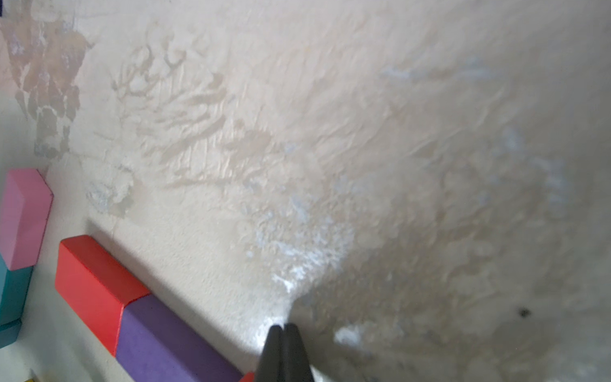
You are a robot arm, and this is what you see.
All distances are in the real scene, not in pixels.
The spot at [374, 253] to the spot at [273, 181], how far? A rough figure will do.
4 cm
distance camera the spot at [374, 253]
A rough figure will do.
9 cm
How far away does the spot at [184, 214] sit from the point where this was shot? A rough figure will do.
12 cm
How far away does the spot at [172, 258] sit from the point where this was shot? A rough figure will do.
12 cm
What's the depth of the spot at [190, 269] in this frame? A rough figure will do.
12 cm
